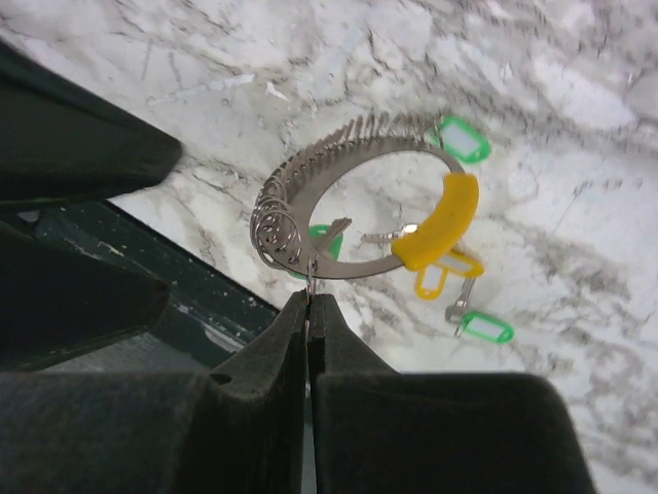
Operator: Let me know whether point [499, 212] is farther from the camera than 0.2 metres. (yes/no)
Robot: Yes.
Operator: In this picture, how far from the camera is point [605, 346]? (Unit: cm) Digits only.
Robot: 34.9
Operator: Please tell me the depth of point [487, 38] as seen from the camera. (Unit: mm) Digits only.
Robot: 251
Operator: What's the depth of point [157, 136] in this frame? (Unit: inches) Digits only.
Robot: 2.9
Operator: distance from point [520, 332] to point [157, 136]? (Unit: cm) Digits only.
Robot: 36.1
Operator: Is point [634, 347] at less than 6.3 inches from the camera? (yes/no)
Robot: No.
